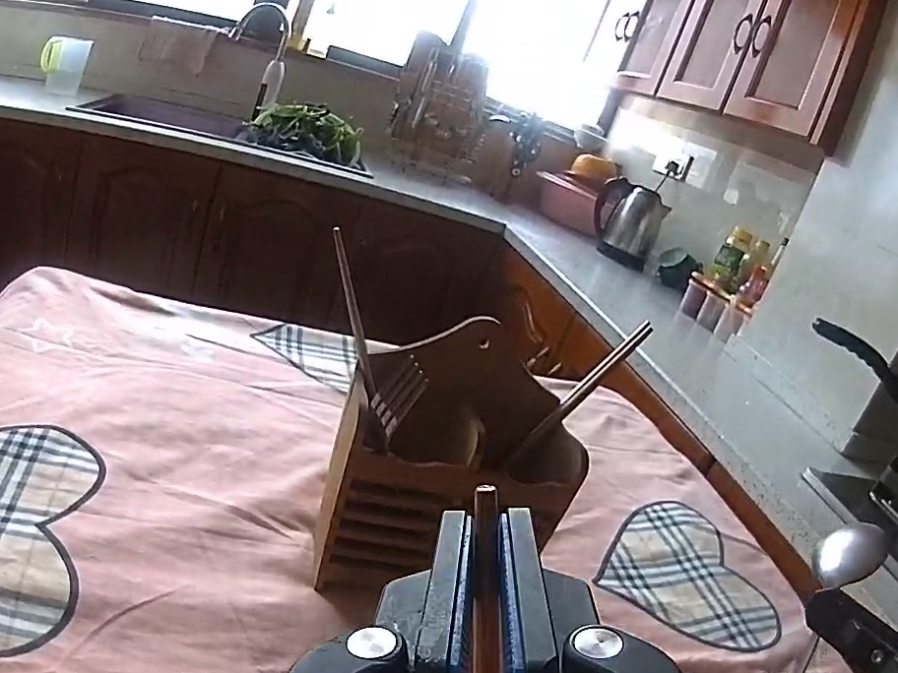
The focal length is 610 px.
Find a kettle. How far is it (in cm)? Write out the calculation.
Position in the image: (631, 213)
Edge pixels: (593, 205), (656, 235)
Apparent size = sqrt((656 - 593)^2 + (235 - 205)^2) = 70 px
Actual size ≈ 19.9 cm
Depth = focal length * actual size / apparent size = 610 * 19.9 / 70 = 173.4 cm
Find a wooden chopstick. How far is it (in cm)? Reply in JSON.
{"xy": [609, 363], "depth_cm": 40.2}
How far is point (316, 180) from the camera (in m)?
1.32
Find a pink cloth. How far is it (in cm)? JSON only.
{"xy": [215, 457], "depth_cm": 43.6}
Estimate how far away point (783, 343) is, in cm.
103.9
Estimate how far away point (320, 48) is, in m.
1.68
